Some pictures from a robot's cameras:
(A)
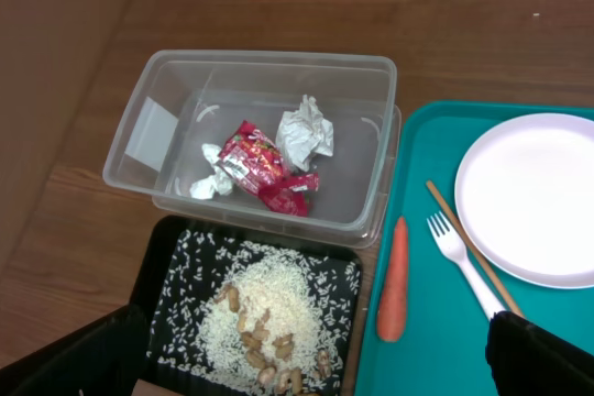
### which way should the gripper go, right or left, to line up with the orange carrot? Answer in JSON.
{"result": "right"}

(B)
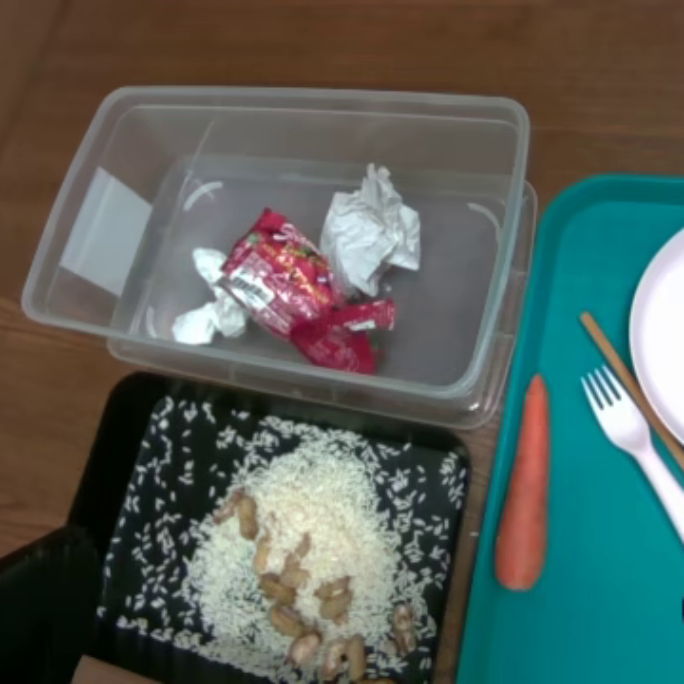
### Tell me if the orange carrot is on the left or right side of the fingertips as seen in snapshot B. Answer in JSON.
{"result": "right"}

